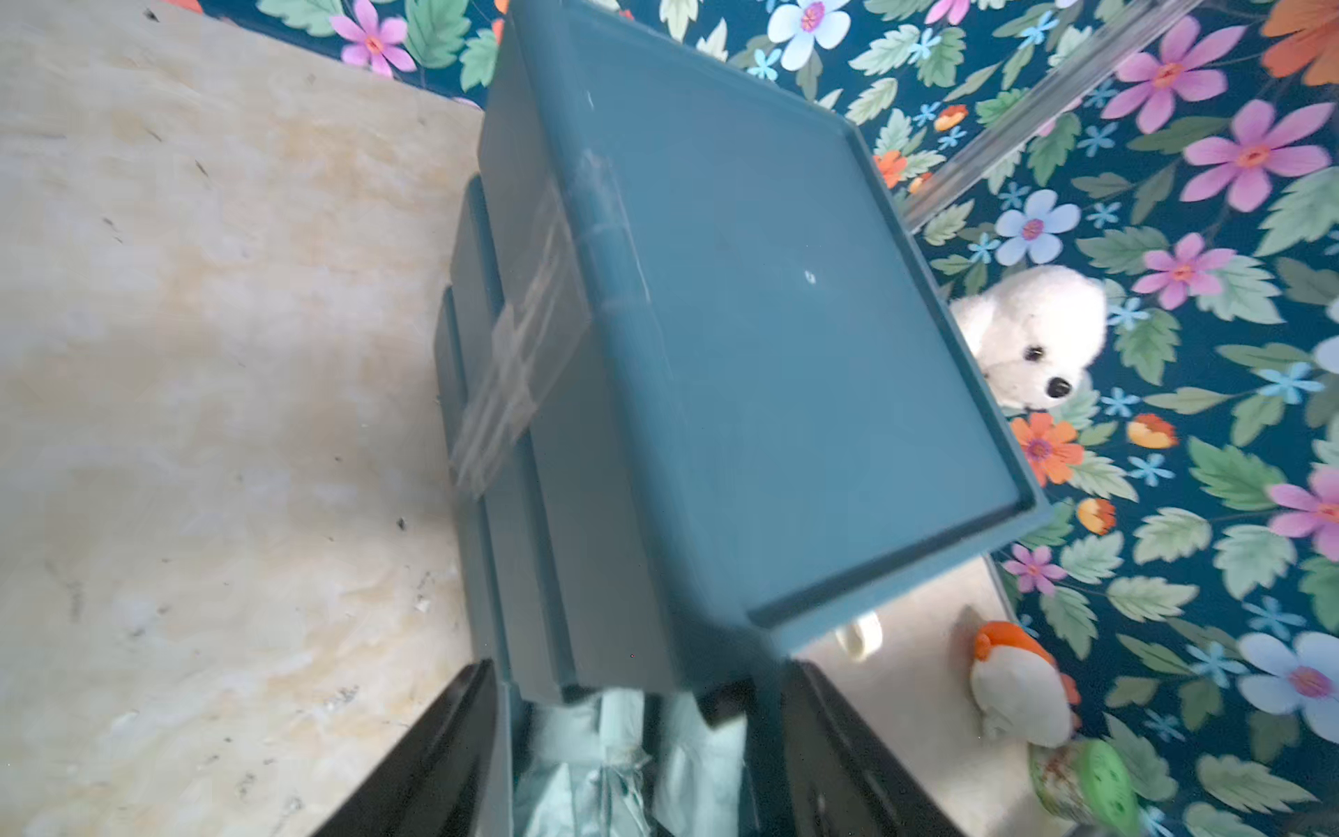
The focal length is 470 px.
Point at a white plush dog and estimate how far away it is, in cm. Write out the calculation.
Pixel: (1034, 326)
Endpoints: (1014, 275), (1072, 391)
Apparent span = √((1072 - 1014)² + (391 - 275)²) = 130 px
Real span ≈ 11.5 cm
Distance from the camera = focal length · real span / apparent span = 470 · 11.5 / 130 = 41.6 cm
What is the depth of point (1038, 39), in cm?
53.8
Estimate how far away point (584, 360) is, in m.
0.127
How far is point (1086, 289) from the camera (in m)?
0.424
